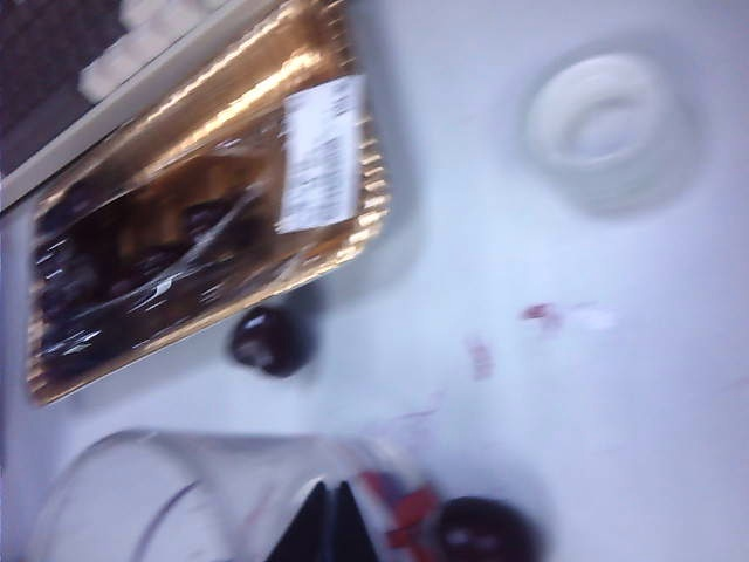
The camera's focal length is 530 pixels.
Operator: Suppose the cherry @ (486, 533) is centered in the frame; which way should the camera turn to center the white round lid @ (609, 123) instead, right or left? Return JSON.
Robot: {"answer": "right"}
Operator: To shift a zoomed-in viewing window from the cherry @ (486, 533) over to the white round lid @ (609, 123), would the window move right or left? Return JSON.
Robot: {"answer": "right"}
Operator: If you rotated this photo by 180 degrees, would the white round lid @ (609, 123) be the lower of the two, compared with the cherry @ (486, 533)? Return JSON.
Robot: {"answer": "yes"}
